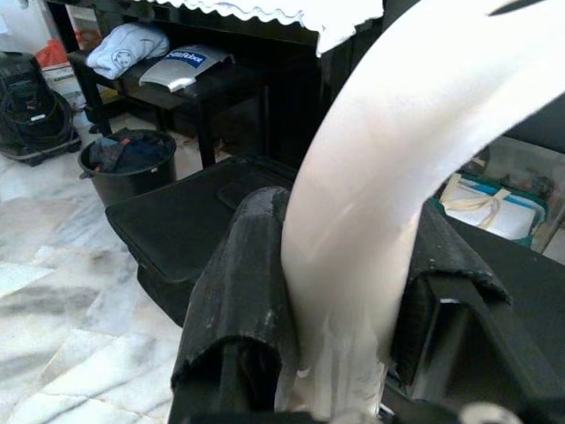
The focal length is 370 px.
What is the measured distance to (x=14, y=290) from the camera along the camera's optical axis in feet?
3.522

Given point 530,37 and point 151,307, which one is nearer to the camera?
point 530,37

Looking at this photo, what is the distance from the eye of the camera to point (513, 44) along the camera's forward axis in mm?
61

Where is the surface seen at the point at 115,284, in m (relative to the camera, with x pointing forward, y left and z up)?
(1.082, 0.486, -0.210)

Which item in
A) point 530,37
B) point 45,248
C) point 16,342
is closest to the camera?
point 530,37

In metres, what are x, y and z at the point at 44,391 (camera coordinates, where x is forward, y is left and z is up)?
(0.854, 0.543, -0.410)

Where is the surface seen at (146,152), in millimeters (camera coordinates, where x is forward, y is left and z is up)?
(1138, 418, 184)

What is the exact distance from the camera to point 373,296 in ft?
0.199

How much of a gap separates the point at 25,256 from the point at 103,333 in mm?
449

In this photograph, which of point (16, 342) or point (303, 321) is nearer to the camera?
point (303, 321)

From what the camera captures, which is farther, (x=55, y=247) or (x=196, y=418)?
(x=55, y=247)

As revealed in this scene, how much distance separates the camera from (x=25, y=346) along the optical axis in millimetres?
938

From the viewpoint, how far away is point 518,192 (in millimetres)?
1007

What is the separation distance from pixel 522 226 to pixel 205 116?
0.917 m

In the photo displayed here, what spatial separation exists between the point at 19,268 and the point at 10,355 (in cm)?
31.0

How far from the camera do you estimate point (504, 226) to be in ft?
3.104

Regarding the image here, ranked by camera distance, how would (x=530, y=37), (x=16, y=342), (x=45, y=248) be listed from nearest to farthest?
(x=530, y=37) < (x=16, y=342) < (x=45, y=248)

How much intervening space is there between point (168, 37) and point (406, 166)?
1.362m

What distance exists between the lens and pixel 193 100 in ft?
3.366

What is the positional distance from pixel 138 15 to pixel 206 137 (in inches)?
16.73

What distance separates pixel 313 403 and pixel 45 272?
128.1 centimetres

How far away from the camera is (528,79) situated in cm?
6.2

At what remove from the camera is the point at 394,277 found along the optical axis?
6.1 centimetres
